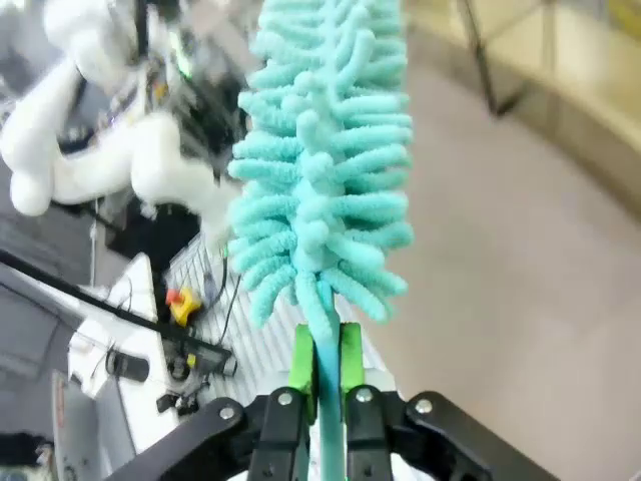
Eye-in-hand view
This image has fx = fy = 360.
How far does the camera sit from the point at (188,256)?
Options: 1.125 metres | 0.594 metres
1.125 metres
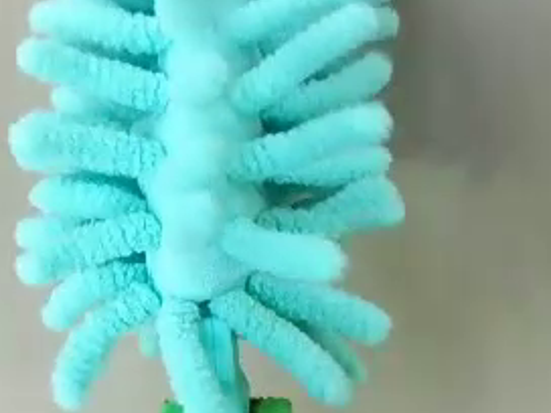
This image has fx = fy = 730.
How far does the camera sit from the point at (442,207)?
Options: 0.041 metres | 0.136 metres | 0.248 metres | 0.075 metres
0.248 metres
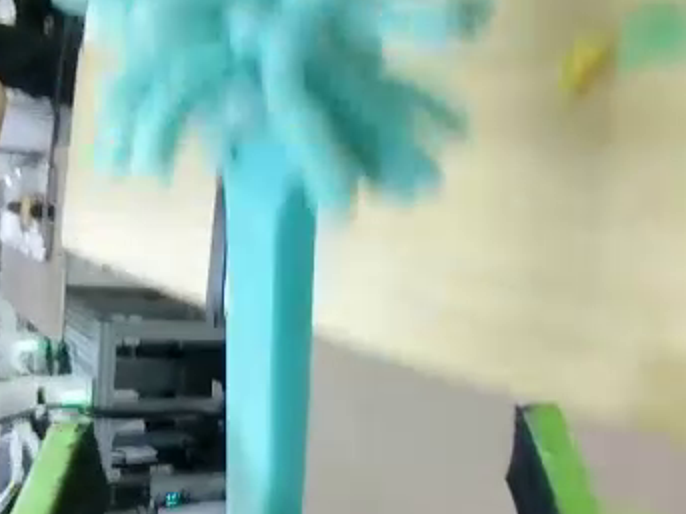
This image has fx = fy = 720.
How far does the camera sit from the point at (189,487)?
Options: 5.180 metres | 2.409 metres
2.409 metres
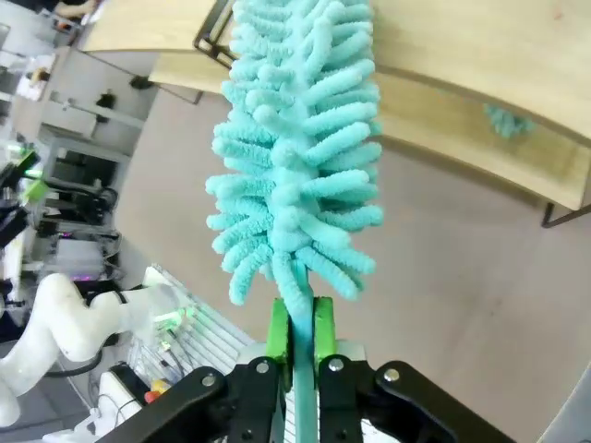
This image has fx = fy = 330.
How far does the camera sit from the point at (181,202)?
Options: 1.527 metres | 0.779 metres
0.779 metres
